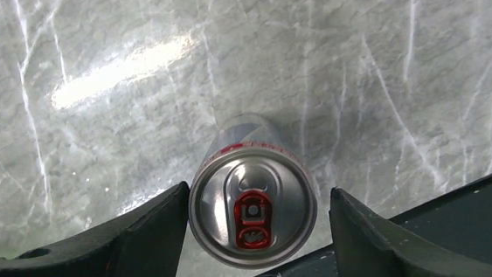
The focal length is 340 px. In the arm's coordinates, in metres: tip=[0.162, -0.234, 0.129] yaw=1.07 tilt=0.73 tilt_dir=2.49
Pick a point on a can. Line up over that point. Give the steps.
Can: pixel (252, 199)
Where the gripper would land: (258, 194)
Error right in the image ~ -0.004 m
Error up in the image ~ 0.003 m
Image right, in the arm's axes = (cos(yaw), sin(yaw)) = (cos(1.07), sin(1.07)) = (0.480, 0.877)
Image up, in the arm's axes = (-sin(yaw), cos(yaw)) = (-0.877, 0.480)
Move = error right * image right + error up * image up = -0.004 * (0.480, 0.877) + 0.003 * (-0.877, 0.480) = (-0.005, -0.002) m
Target = tip + move = (0.162, -0.234) + (-0.005, -0.002) = (0.157, -0.236) m
Distance to move = sqrt((-0.005)**2 + (-0.002)**2) = 0.005 m
Lined up already (within 0.02 m)? 0.005 < 0.02, so yes
